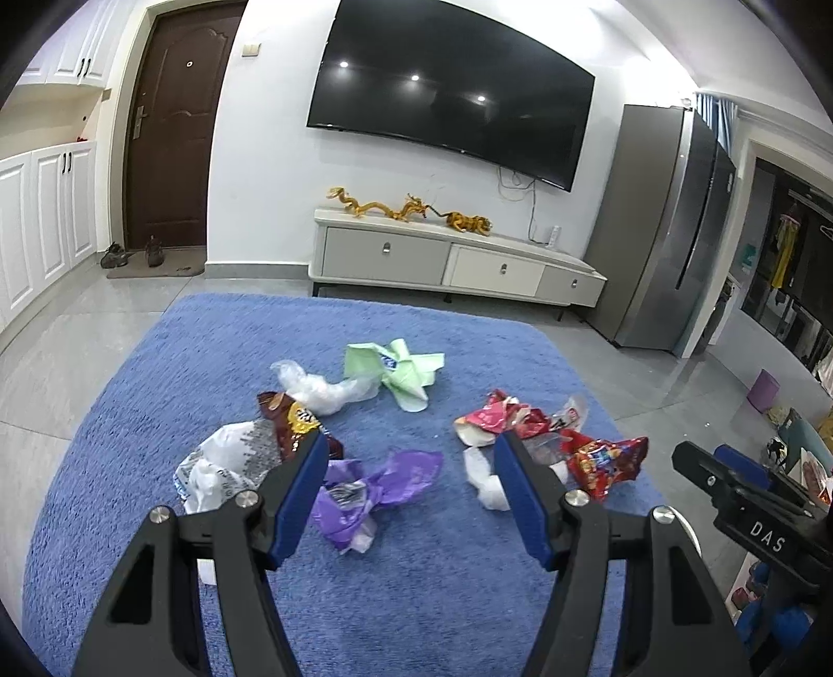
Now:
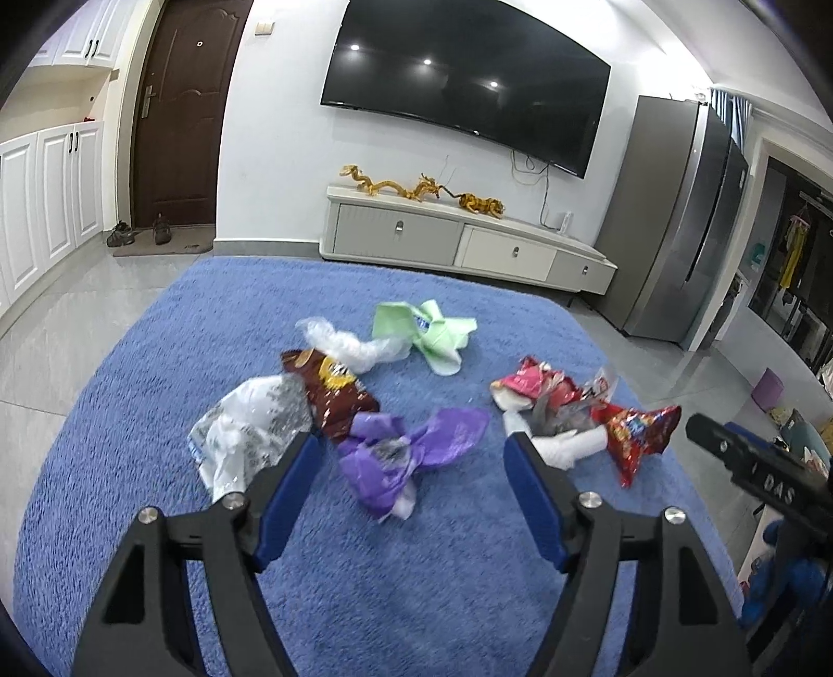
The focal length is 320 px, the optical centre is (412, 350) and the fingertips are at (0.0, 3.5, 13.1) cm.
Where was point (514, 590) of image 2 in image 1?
[469, 618]
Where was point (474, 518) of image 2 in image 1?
[432, 550]
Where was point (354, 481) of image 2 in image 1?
[316, 519]
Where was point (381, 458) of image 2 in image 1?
[338, 500]
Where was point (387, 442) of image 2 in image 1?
[344, 485]
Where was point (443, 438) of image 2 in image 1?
[400, 479]
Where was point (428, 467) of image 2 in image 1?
[387, 505]
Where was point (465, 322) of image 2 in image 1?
[434, 358]
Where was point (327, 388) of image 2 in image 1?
[293, 433]
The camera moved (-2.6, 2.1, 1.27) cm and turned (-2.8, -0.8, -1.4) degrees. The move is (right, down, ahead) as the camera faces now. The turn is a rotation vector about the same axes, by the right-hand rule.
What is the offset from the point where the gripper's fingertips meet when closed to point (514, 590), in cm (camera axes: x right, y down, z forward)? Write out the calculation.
Match in image 1: (469, 618)
Lens distortion: too large to triangulate
Estimated depth ≈ 13.9 cm
Right of the camera ≈ 5.9 cm
Down from the camera ≈ 13.9 cm
Offset = (right, down, depth) − fingertips = (5.9, 13.9, 13.9) − (0.0, 3.5, 13.1) = (5.9, 10.4, 0.8) cm
Between the fingers? no
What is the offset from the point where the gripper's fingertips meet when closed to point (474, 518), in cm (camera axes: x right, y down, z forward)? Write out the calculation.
Match in image 1: (432, 550)
Lens distortion: too large to triangulate
Estimated depth ≈ 17.8 cm
Right of the camera ≈ 3.9 cm
Down from the camera ≈ 10.5 cm
Offset = (right, down, depth) − fingertips = (3.9, 10.5, 17.8) − (0.0, 3.5, 13.1) = (3.9, 7.0, 4.7) cm
Between the fingers? no
